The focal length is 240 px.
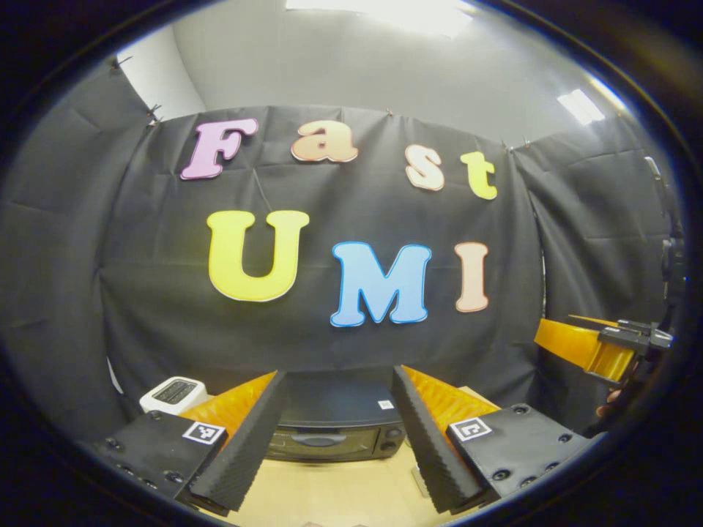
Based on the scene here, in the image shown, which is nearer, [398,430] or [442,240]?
[398,430]

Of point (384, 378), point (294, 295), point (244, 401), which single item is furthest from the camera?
point (294, 295)

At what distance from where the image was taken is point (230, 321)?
686 mm

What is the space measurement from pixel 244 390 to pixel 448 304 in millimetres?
811

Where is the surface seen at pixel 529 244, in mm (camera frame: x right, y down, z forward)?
(671, -87, 689)

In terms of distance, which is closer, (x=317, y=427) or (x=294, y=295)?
(x=317, y=427)

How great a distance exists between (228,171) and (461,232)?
0.863m

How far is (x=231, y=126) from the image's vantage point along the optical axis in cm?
68.0

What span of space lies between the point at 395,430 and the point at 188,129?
137.3 centimetres

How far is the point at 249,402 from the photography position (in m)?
0.091

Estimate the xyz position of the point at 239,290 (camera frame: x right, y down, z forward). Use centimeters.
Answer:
(-35.9, 10.0, 69.0)

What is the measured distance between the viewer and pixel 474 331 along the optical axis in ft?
2.592

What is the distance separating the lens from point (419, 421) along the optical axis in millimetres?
78

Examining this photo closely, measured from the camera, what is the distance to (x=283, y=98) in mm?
801

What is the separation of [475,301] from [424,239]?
12.51 inches

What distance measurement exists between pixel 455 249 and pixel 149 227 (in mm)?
1142

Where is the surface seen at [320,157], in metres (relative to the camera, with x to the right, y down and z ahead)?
(-0.105, -0.428, 0.750)

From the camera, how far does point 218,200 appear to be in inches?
26.90

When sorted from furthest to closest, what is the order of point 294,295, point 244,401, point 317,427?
point 294,295, point 317,427, point 244,401

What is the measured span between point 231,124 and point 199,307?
798mm

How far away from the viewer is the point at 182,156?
2.196ft

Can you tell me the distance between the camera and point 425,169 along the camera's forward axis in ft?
2.570
